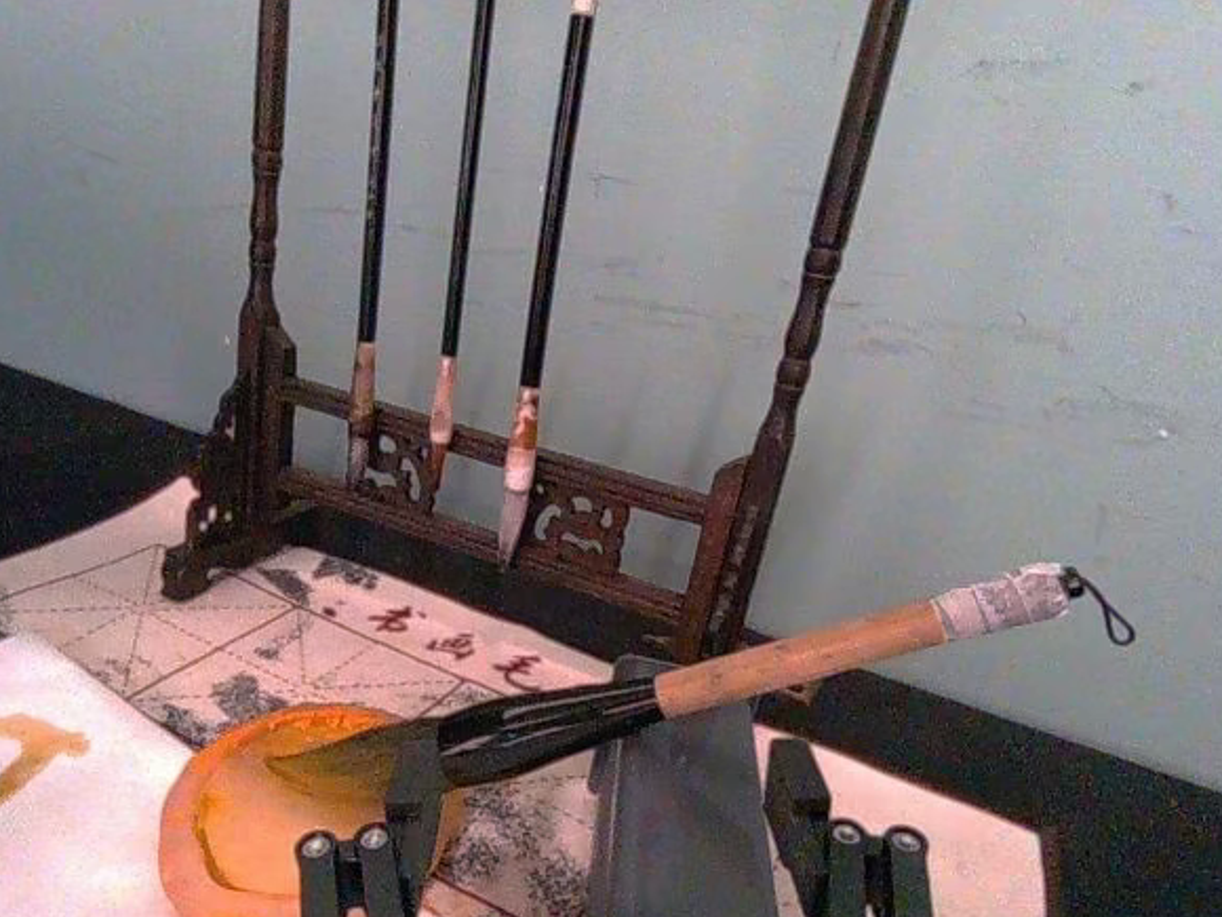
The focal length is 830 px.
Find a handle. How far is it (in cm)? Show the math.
Position in the image: (1022, 597)
Edge pixels: (657, 693), (1062, 586)
Apparent size = √((1062 − 657)² + (693 − 586)²) = 419 px
Actual size ≈ 10.4 cm
Depth = focal length × actual size / apparent size = 830 × 10.4 / 419 = 20.6 cm
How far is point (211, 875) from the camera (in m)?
0.237
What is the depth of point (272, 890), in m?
0.238
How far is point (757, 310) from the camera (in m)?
0.415
